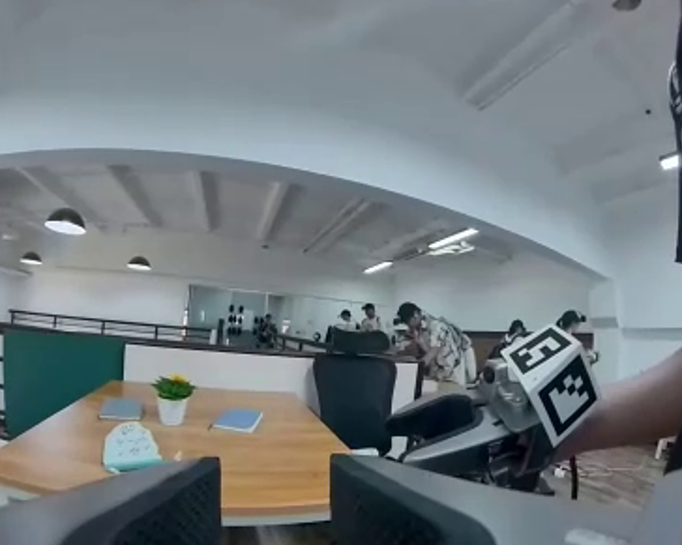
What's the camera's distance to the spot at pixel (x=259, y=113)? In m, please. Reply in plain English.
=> Looks like 1.78 m.
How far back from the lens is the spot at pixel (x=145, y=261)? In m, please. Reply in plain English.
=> Maybe 5.02 m.
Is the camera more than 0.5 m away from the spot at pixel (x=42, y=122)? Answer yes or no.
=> Yes
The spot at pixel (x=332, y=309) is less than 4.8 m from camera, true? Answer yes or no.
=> No
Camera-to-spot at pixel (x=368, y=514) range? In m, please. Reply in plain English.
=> Estimated at 0.07 m.
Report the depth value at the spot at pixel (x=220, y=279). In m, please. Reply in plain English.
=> The spot at pixel (x=220, y=279) sits about 5.88 m away.
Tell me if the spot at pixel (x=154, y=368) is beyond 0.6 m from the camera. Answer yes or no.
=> Yes
